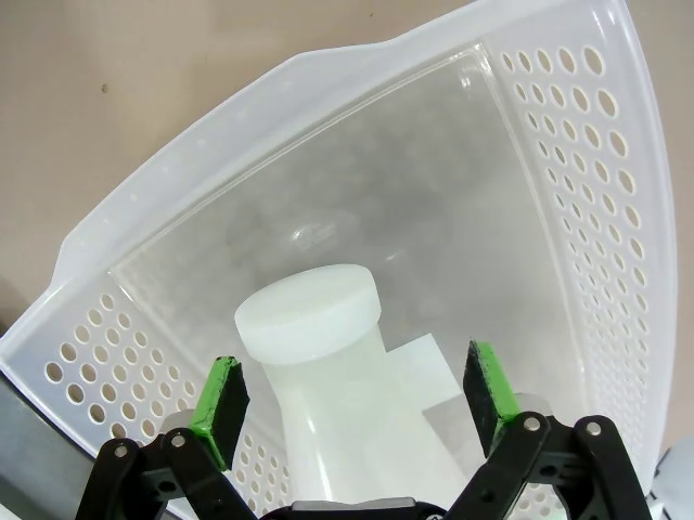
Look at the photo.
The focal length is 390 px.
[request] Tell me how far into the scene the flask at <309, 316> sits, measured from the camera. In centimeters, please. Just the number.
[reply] 12.4
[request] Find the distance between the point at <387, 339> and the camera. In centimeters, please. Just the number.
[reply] 19.0
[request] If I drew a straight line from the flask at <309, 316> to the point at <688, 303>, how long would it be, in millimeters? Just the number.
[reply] 259
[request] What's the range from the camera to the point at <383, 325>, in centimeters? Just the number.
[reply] 18.6
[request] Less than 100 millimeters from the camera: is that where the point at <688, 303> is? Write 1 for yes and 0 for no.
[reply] 0
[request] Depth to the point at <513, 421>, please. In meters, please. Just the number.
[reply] 0.092
